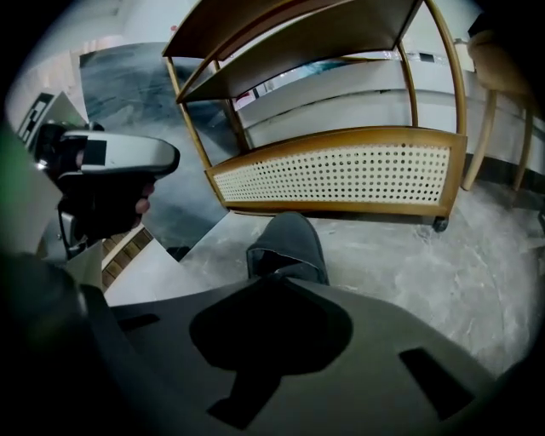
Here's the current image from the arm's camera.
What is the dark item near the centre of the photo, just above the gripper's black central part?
A dark shoe or slipper
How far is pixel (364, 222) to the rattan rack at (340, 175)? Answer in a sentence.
The distance is about 13.5 centimetres.
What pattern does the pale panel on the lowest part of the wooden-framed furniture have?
It has a regular grid of small dark holes, like woven cane.
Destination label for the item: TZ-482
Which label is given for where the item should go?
The item should go to TZ-482.
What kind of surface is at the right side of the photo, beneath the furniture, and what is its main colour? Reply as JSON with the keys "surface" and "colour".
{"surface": "floor", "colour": "grey"}
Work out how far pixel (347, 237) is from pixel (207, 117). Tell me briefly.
Approximately 61.8 centimetres.
